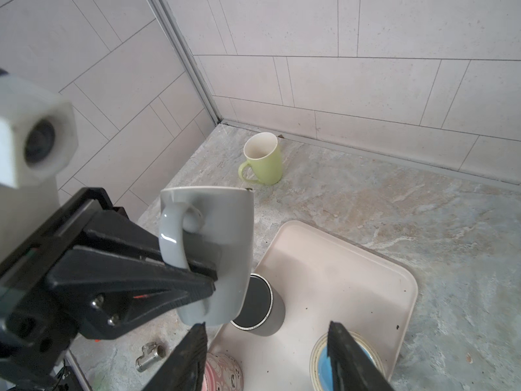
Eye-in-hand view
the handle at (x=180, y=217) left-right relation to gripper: Left.
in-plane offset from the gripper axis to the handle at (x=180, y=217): Left by 51 millimeters, up by 24 millimeters.
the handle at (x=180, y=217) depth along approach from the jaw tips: 57 millimeters.
